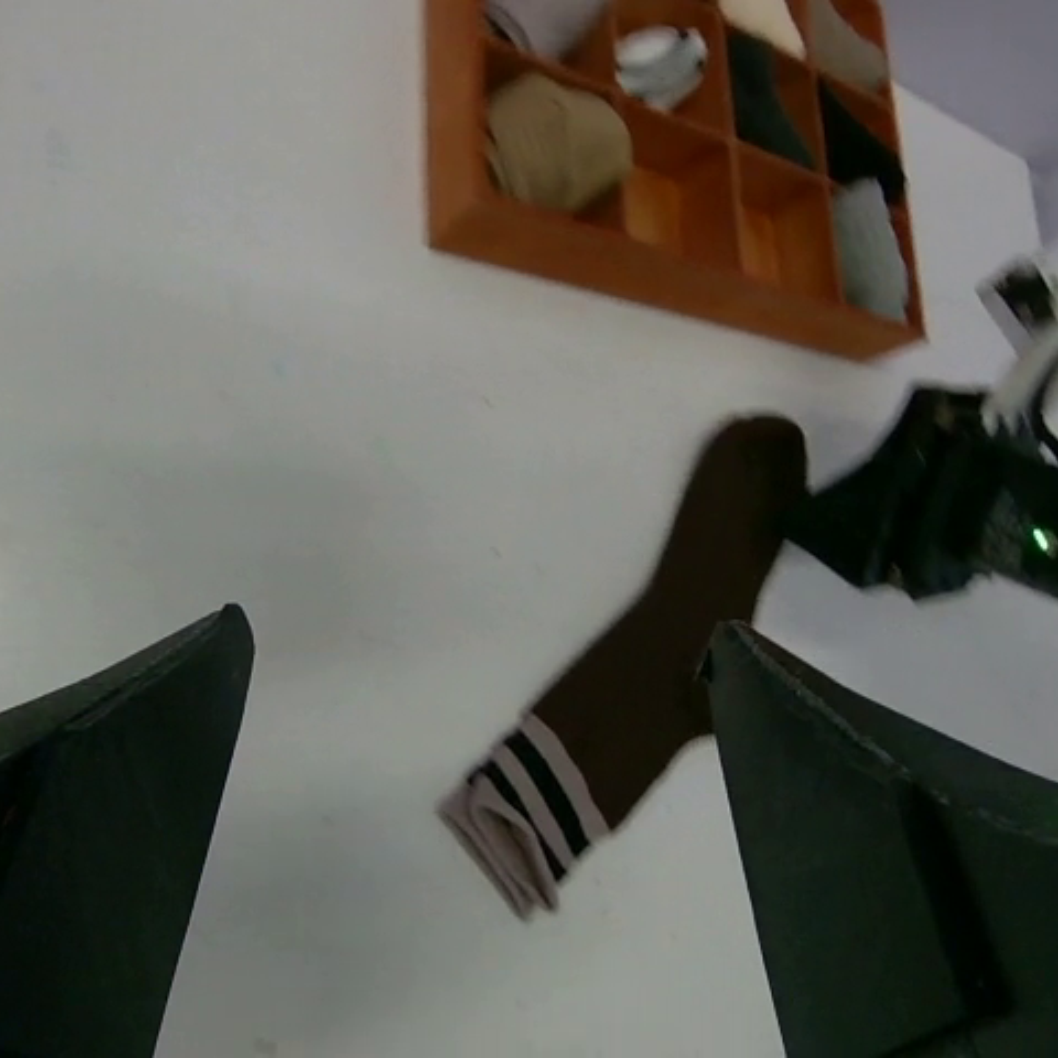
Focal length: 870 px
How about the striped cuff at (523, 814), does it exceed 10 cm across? nope
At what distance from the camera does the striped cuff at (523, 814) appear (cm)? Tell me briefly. The distance between the lens and the striped cuff at (523, 814) is 39.7 cm.
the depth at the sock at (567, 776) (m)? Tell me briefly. From the viewpoint of this photo, the sock at (567, 776) is 0.412 m away.
